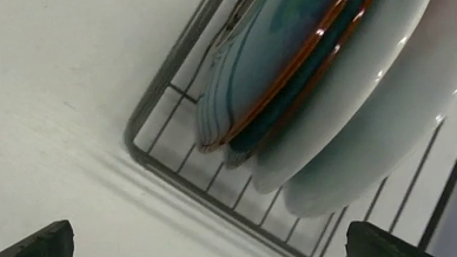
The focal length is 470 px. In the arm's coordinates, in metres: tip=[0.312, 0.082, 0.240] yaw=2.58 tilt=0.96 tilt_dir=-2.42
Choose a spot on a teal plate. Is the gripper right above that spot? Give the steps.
Teal plate: at (304, 6)
Going straight down, the gripper lands at: (98, 207)
Gap right in the image: about 0.073 m
Gap up in the image: about 0.105 m
Image right, in the arm's axes = (cos(yaw), sin(yaw)) = (cos(2.58), sin(2.58)) = (-0.846, 0.533)
Image up, in the arm's axes = (-sin(yaw), cos(yaw)) = (-0.533, -0.846)
Move = gap right * image right + gap up * image up = 0.073 * (-0.846, 0.533) + 0.105 * (-0.533, -0.846) = (-0.118, -0.050) m
Target = tip + move = (0.312, 0.082) + (-0.118, -0.050) = (0.194, 0.032) m
Distance to move = sqrt((-0.118)^2 + (-0.050)^2) = 0.128 m
Lined up (within 0.02 m)? 0.128 >= 0.02, so no
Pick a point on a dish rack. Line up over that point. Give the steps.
Dish rack: at (183, 54)
Going straight down, the gripper lands at: (98, 207)
Gap right in the image: about 0.073 m
Gap up in the image: about 0.133 m
Image right, in the arm's axes = (cos(yaw), sin(yaw)) = (cos(2.58), sin(2.58)) = (-0.846, 0.533)
Image up, in the arm's axes = (-sin(yaw), cos(yaw)) = (-0.533, -0.846)
Move = gap right * image right + gap up * image up = 0.073 * (-0.846, 0.533) + 0.133 * (-0.533, -0.846) = (-0.133, -0.074) m
Target = tip + move = (0.312, 0.082) + (-0.133, -0.074) = (0.179, 0.008) m
Distance to move = sqrt((-0.133)^2 + (-0.074)^2) = 0.152 m
Lined up to begin with (within 0.02 m)? 0.152 >= 0.02, so no
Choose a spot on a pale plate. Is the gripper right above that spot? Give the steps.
Pale plate: at (386, 76)
Going straight down, the gripper lands at: (98, 207)
Gap right in the image: about 0.122 m
Gap up in the image: about 0.073 m
Image right, in the arm's axes = (cos(yaw), sin(yaw)) = (cos(2.58), sin(2.58)) = (-0.846, 0.533)
Image up, in the arm's axes = (-sin(yaw), cos(yaw)) = (-0.533, -0.846)
Move = gap right * image right + gap up * image up = 0.122 * (-0.846, 0.533) + 0.073 * (-0.533, -0.846) = (-0.142, 0.003) m
Target = tip + move = (0.312, 0.082) + (-0.142, 0.003) = (0.170, 0.085) m
Distance to move = sqrt((-0.142)^2 + 0.003^2) = 0.142 m
Lined up (within 0.02 m)? 0.142 >= 0.02, so no
